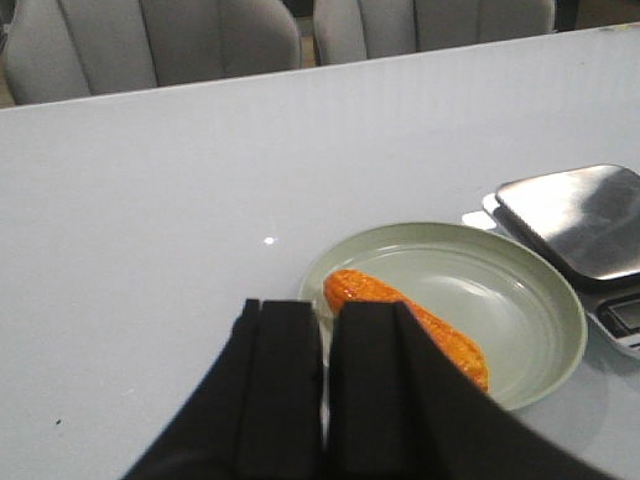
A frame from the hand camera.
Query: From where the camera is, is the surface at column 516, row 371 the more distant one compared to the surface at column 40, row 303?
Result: No.
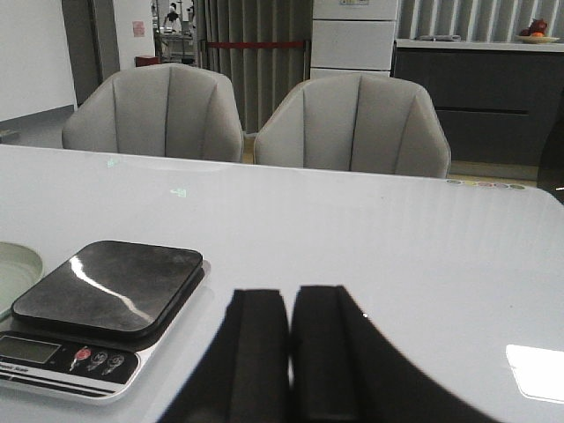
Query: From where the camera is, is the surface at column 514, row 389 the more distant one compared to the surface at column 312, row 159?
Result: No.
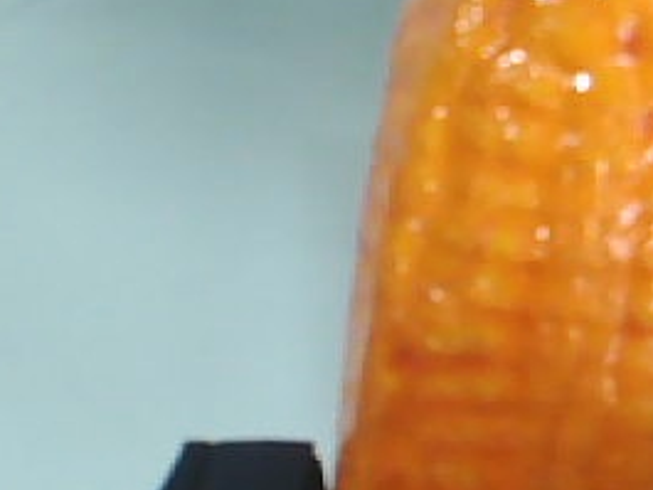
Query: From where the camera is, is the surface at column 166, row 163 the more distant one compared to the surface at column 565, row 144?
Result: Yes.
